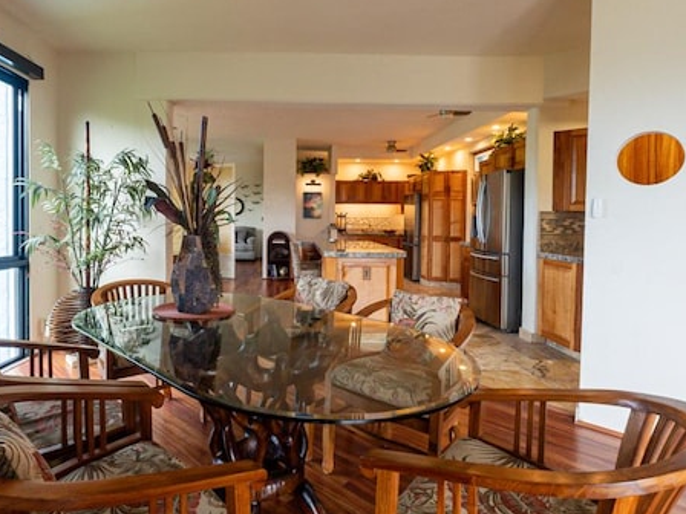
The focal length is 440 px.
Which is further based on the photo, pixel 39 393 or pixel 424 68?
pixel 424 68

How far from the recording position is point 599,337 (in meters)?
2.63

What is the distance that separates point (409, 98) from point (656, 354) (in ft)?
8.47

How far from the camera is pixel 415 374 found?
5.24 feet

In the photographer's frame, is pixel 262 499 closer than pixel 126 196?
Yes

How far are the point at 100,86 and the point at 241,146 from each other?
167 inches

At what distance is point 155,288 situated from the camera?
10.0 feet

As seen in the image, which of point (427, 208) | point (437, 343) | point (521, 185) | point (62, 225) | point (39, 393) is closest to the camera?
point (39, 393)

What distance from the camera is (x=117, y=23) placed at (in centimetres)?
302

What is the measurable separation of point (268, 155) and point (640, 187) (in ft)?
18.5

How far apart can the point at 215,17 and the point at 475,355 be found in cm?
339

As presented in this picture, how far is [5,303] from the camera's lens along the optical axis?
3.18 m

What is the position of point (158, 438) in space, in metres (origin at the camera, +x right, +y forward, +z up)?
(-0.96, 2.23, -0.94)

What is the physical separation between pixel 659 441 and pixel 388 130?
5.96m

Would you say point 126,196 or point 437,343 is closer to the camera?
point 437,343

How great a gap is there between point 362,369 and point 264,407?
1.43 ft

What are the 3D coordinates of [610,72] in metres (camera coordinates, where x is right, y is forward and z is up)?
(1.45, 2.50, 1.02)

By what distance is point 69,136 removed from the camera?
3620mm

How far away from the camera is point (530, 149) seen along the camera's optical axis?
430 cm

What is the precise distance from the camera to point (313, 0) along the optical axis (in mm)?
2809

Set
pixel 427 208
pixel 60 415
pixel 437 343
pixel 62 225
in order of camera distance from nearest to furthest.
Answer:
pixel 60 415
pixel 437 343
pixel 62 225
pixel 427 208

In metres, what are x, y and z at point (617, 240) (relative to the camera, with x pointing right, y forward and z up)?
(1.47, 2.54, 0.10)

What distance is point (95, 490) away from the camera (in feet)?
2.55
